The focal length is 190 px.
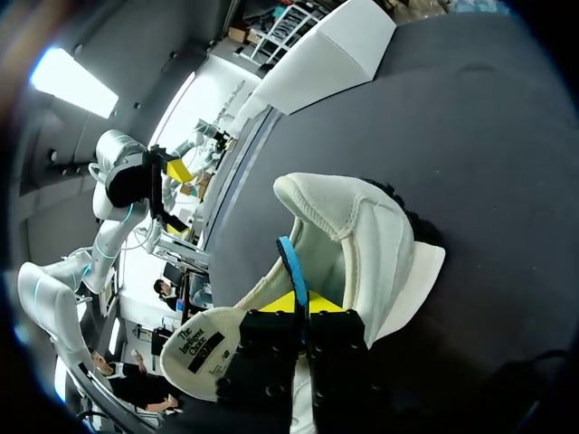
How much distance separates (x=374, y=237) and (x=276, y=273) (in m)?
0.068

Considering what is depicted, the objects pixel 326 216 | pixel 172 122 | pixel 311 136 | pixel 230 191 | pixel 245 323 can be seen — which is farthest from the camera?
pixel 172 122

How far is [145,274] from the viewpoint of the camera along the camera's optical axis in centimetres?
364.9

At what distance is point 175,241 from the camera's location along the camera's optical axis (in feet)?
5.412

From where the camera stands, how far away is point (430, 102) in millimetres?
157

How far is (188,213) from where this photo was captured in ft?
12.544

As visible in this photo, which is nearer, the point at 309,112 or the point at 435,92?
the point at 435,92

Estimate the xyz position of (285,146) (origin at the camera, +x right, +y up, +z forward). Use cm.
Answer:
(-4.7, 20.3, 47.4)

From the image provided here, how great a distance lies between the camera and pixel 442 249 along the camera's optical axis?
0.376ft

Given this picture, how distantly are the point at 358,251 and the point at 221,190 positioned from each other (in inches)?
50.01

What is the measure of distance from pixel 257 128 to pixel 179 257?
159.2 centimetres

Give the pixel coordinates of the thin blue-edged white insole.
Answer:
(292, 258)

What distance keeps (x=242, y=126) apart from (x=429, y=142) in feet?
7.353

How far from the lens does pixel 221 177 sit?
1497mm

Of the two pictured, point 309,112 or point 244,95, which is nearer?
point 309,112

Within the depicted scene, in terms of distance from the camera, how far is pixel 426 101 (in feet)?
0.532

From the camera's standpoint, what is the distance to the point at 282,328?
0.225ft

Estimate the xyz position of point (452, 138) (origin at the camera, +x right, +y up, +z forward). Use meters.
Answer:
(0.147, 0.082, 0.130)
